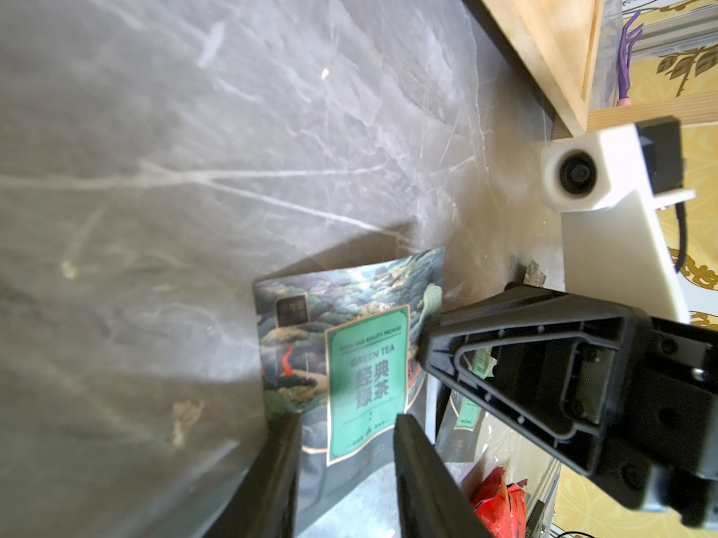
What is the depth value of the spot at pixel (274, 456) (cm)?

About 7.4 centimeters.

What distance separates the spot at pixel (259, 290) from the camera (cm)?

Maybe 8.3 centimeters.

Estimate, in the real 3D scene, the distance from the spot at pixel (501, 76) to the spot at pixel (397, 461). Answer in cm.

19.9 centimeters

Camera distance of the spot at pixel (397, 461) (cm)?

Its depth is about 9.4 centimeters.

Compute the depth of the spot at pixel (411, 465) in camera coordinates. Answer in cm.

The spot at pixel (411, 465) sits about 7.5 centimeters away.

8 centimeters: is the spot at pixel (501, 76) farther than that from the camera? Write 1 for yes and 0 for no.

1

